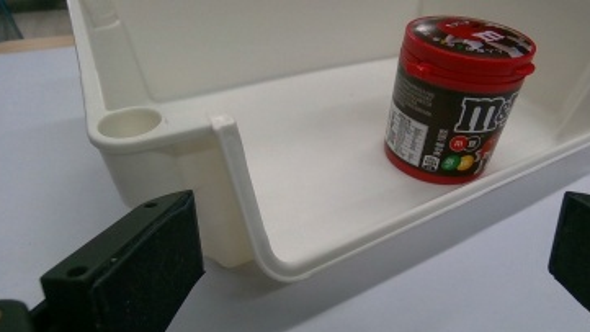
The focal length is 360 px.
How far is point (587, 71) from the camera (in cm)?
23.6
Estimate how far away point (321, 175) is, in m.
0.210
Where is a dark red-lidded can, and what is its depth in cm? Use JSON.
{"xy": [456, 98], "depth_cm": 17.2}
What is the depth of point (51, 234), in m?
0.177
